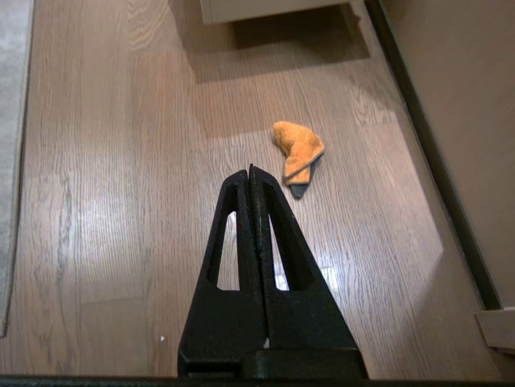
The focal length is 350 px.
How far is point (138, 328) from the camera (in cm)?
65.2
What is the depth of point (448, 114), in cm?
65.4
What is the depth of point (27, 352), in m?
0.652
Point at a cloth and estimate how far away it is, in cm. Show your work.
Pixel: (299, 151)
Endpoints: (295, 123), (308, 185)
Apparent size = √((308 - 295)² + (185 - 123)²) = 63 px
True size ≈ 13.2 cm
Distance = focal length · true size / apparent size = 350 · 13.2 / 63 = 73.3 cm
